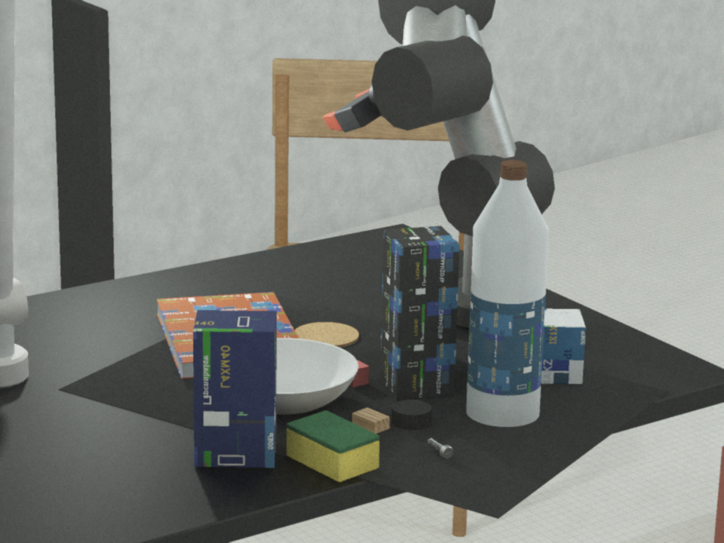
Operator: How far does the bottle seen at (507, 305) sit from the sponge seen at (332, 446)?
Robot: 0.3 m
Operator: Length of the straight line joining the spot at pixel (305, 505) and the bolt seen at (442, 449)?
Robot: 0.2 m
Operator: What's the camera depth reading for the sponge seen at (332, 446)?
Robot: 2.2 m
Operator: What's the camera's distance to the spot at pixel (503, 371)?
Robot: 2.3 m
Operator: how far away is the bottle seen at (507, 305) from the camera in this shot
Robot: 2.3 m
